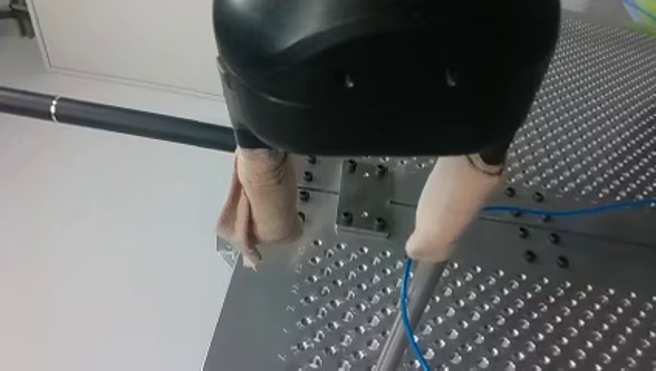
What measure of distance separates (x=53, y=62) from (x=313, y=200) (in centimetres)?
167.0

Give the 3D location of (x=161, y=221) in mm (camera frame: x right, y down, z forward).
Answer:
(-488, 61, 1337)

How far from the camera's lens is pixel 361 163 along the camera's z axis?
489 millimetres

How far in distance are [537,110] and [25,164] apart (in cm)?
142.3

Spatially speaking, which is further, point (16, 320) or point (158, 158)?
point (158, 158)

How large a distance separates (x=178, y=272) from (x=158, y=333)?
6.88 inches

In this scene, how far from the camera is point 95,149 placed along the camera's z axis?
59.32 inches

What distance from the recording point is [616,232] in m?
0.47

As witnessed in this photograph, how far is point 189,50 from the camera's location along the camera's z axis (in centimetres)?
160.0

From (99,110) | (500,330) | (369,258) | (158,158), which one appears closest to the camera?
(500,330)

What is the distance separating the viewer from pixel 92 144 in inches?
59.92

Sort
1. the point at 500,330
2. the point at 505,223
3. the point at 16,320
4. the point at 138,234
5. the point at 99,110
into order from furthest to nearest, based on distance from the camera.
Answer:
1. the point at 138,234
2. the point at 16,320
3. the point at 99,110
4. the point at 505,223
5. the point at 500,330

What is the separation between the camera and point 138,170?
4.814 ft

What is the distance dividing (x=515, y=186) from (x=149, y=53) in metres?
1.48

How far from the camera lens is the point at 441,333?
356 mm

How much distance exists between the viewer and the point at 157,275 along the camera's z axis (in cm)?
120.6

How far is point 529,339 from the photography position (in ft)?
1.19

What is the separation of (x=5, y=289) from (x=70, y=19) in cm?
94.6

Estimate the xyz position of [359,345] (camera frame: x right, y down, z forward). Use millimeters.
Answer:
(19, 104, 337)

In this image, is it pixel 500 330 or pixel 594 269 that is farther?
pixel 594 269

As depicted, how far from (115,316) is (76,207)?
15.46 inches

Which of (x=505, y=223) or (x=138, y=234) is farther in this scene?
(x=138, y=234)

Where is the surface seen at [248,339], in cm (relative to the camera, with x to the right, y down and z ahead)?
(-5.9, 9.7, 32.8)
